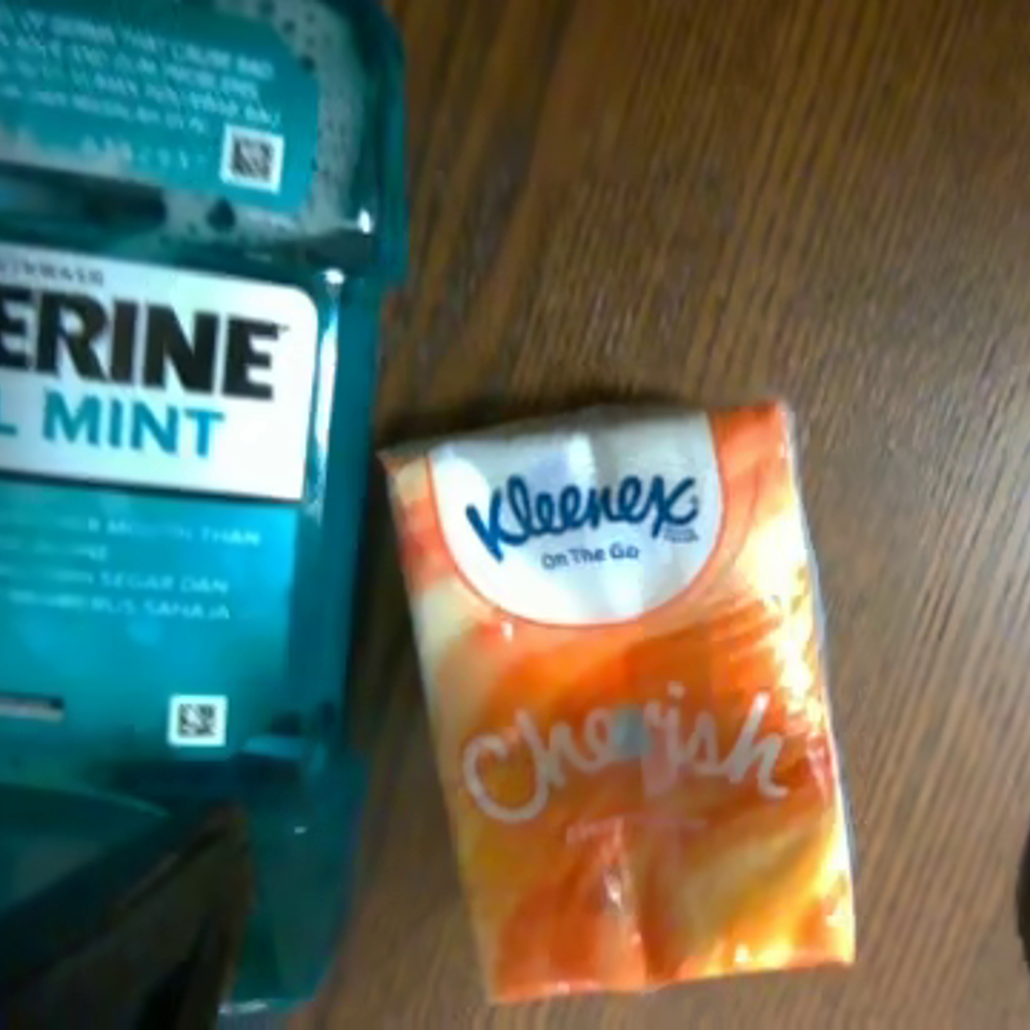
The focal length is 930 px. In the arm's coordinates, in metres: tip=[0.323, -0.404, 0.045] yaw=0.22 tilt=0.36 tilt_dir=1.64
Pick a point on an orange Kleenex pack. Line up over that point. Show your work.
Orange Kleenex pack: pixel (610, 567)
Spot straight below the gripper: (619, 775)
Error right in the picture ≈ -0.001 m
Error up in the picture ≈ 0.026 m
Picture right, in the arm's axes = (cos(yaw), sin(yaw)) = (cos(0.22), sin(0.22)) = (0.976, 0.218)
Picture up, in the arm's axes = (-sin(yaw), cos(yaw)) = (-0.218, 0.976)
Move = error right * picture right + error up * picture up = -0.001 * (0.976, 0.218) + 0.026 * (-0.218, 0.976) = (-0.007, 0.025) m
Goal = tip + move = (0.323, -0.404) + (-0.007, 0.025) = (0.316, -0.379) m
Length of the move = sqrt((-0.007)^2 + 0.025^2) = 0.026 m
Lined up before moving (within 0.02 m)? 0.026 >= 0.02, so no
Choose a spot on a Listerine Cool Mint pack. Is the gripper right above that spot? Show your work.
Listerine Cool Mint pack: pixel (87, 181)
Spot straight below the gripper: (619, 775)
Error right in the picture ≈ -0.059 m
Error up in the picture ≈ 0.070 m
Picture right, in the arm's axes = (cos(yaw), sin(yaw)) = (cos(0.22), sin(0.22)) = (0.976, 0.218)
Picture up, in the arm's axes = (-sin(yaw), cos(yaw)) = (-0.218, 0.976)
Move = error right * picture right + error up * picture up = -0.059 * (0.976, 0.218) + 0.070 * (-0.218, 0.976) = (-0.073, 0.055) m
Goal = tip + move = (0.323, -0.404) + (-0.073, 0.055) = (0.250, -0.349) m
Length of the move = sqrt((-0.073)^2 + 0.055^2) = 0.091 m
Lined up (within 0.02 m)? 0.091 >= 0.02, so no
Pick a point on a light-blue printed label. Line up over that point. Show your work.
Light-blue printed label: pixel (158, 95)
Spot straight below the gripper: (619, 775)
Error right in the picture ≈ -0.051 m
Error up in the picture ≈ 0.078 m
Picture right, in the arm's axes = (cos(yaw), sin(yaw)) = (cos(0.22), sin(0.22)) = (0.976, 0.218)
Picture up, in the arm's axes = (-sin(yaw), cos(yaw)) = (-0.218, 0.976)
Move = error right * picture right + error up * picture up = -0.051 * (0.976, 0.218) + 0.078 * (-0.218, 0.976) = (-0.067, 0.065) m
Goal = tip + move = (0.323, -0.404) + (-0.067, 0.065) = (0.256, -0.339) m
Length of the move = sqrt((-0.067)^2 + 0.065^2) = 0.093 m
Lined up before moving (within 0.02 m)? 0.093 >= 0.02, so no
